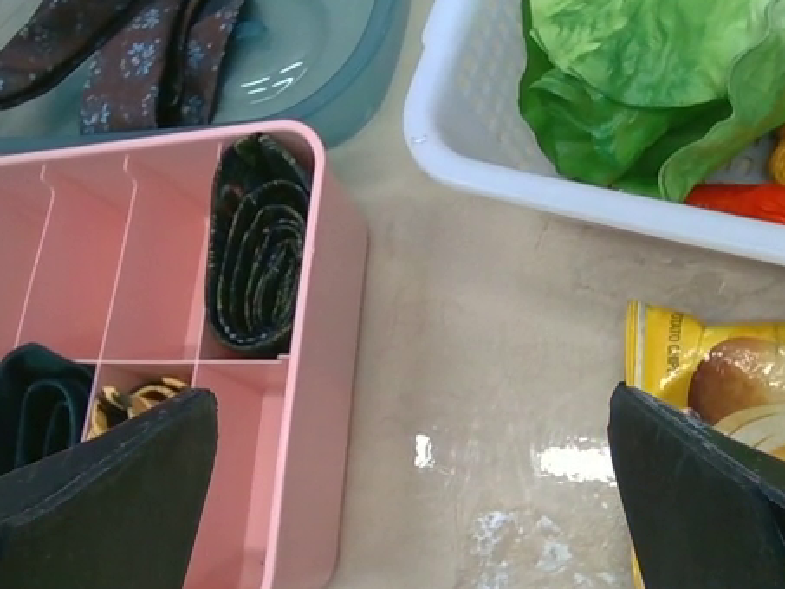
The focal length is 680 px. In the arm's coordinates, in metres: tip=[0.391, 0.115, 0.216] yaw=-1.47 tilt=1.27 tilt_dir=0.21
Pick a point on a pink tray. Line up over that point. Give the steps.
Pink tray: at (84, 260)
Spot straight below the gripper: (547, 499)
Gap right in the image ≈ -0.255 m
Gap up in the image ≈ 0.139 m
Image right, in the arm's axes = (cos(yaw), sin(yaw)) = (cos(-1.47), sin(-1.47)) = (0.101, -0.995)
Image up, in the arm's axes = (-sin(yaw), cos(yaw)) = (0.995, 0.101)
Move = gap right * image right + gap up * image up = -0.255 * (0.101, -0.995) + 0.139 * (0.995, 0.101) = (0.113, 0.268) m
New position = tip + move = (0.391, 0.115) + (0.113, 0.268) = (0.504, 0.383) m
Distance to move = sqrt(0.113^2 + 0.268^2) = 0.291 m
Lined up before the move (within 0.02 m)? 0.291 >= 0.02, so no
